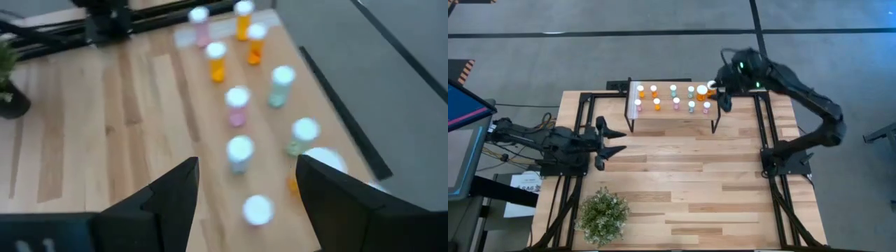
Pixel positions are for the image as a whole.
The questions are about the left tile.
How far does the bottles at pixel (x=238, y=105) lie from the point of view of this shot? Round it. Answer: Roughly 0.27 metres.
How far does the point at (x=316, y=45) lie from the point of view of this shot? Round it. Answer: Roughly 1.77 metres.
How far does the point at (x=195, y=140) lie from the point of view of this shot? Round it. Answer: Roughly 0.48 metres.
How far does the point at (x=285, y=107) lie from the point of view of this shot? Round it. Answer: Roughly 0.34 metres.
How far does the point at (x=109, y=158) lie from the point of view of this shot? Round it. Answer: Roughly 0.46 metres.
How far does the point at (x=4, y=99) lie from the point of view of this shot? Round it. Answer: Roughly 0.42 metres.
